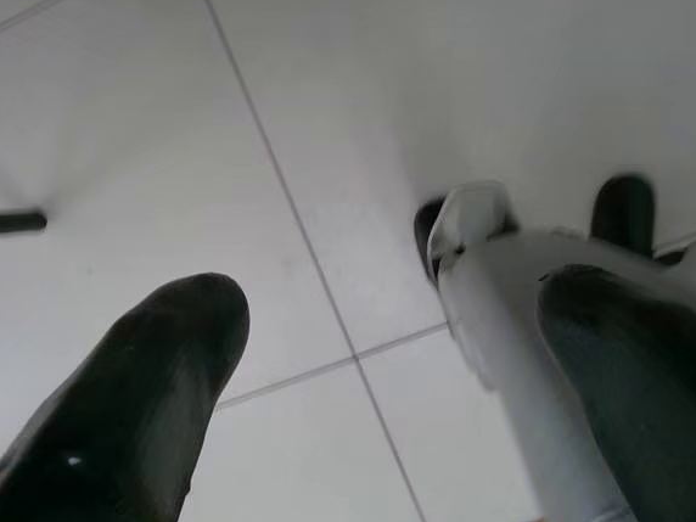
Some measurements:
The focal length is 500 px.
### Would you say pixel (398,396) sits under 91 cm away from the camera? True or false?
True.

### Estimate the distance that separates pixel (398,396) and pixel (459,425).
9.0 cm.

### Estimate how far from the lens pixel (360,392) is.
65.9 cm.

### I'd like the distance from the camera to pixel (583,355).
8.4 cm.

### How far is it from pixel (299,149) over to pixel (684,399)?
57.2 cm.

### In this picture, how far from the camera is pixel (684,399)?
6.2 cm.

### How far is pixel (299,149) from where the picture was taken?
60.3 cm.

